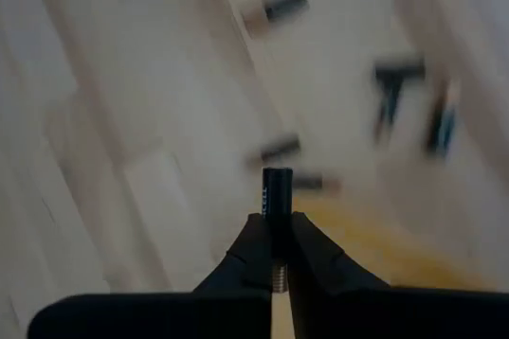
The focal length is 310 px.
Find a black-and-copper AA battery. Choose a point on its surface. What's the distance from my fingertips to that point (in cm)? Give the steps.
Where the fingertips would meet: at (270, 225), depth ≈ 10.9 cm
Black-and-copper AA battery: at (278, 176), depth ≈ 10.0 cm
Ahead = object depth − fingertip depth = 10.0 − 10.9 = -0.9 cm
Right of the fingertips ≈ 0.2 cm
Down from the fingertips ≈ -1.7 cm
Straight-line distance = √(ahead² + right² + down²) = √((-0.9)² + 0.2² + (-1.7)²) = 1.9 cm
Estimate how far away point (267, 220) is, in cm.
9.7
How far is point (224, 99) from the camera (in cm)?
24.3
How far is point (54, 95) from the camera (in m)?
0.266
